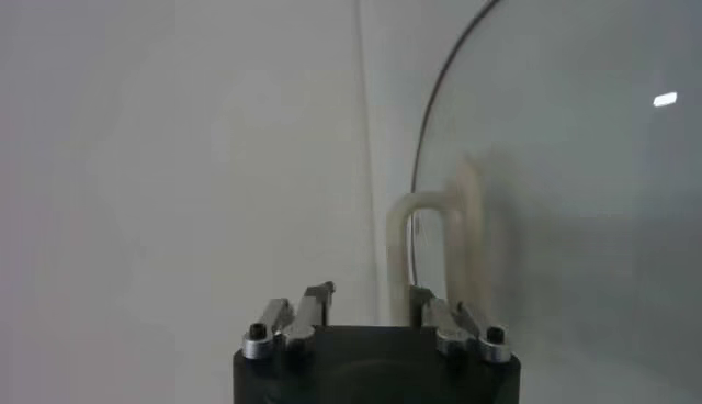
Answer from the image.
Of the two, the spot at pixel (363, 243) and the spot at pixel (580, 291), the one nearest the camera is the spot at pixel (580, 291).
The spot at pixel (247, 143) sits 48.4 cm from the camera.
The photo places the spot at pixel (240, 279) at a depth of 48.5 cm.
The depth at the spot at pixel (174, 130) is 47.1 cm.
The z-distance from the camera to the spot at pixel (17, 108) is 44.4 cm.
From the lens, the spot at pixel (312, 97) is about 49.3 cm away.
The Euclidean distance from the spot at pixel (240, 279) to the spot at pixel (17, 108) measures 34.8 cm.
